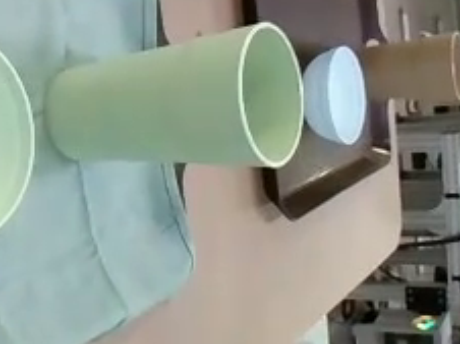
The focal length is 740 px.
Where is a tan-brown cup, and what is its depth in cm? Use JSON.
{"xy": [414, 68], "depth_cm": 88.8}
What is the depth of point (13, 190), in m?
0.41
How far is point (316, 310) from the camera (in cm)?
93.0
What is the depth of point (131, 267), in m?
0.56
